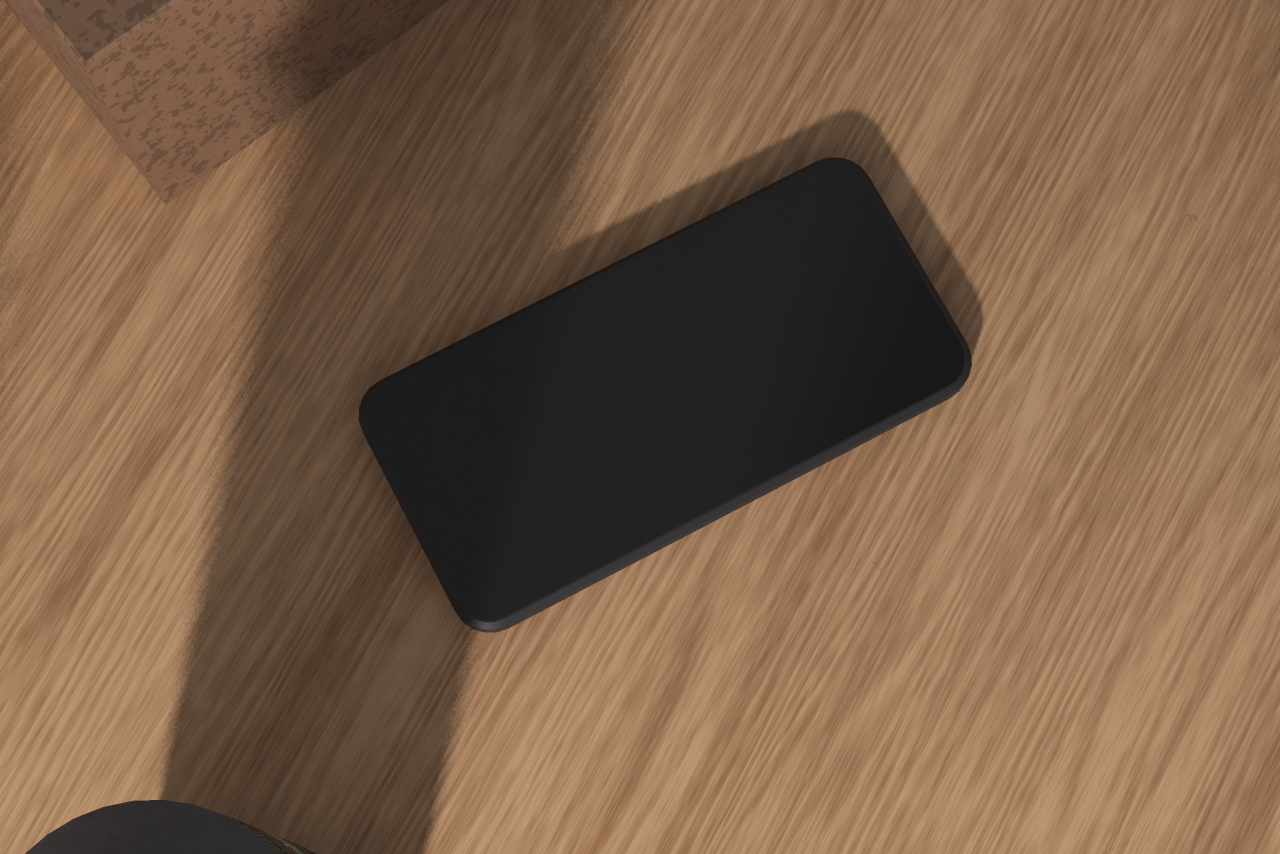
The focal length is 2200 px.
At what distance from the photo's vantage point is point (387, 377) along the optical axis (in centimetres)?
54.4

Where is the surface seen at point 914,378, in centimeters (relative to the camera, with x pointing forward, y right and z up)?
(54.4, 6.8, 1.2)

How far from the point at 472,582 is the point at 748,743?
0.253ft

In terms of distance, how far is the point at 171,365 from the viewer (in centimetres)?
55.1

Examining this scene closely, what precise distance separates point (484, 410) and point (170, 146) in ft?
0.327

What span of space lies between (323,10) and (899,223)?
0.505ft

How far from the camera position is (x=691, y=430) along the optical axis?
54.0cm

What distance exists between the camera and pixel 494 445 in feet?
1.766

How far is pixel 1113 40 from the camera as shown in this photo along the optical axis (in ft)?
1.887

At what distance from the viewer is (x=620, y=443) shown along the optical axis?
1.768 ft

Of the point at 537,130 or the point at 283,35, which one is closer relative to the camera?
the point at 283,35

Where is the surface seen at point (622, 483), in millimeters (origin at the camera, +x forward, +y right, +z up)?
(536, -4, -14)

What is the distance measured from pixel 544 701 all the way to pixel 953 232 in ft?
0.519

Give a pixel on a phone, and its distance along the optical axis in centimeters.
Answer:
[662,393], 54.2 centimeters

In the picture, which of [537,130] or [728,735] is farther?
[537,130]

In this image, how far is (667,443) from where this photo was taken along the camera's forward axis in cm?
53.9

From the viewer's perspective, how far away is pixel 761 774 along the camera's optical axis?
52.8 centimetres
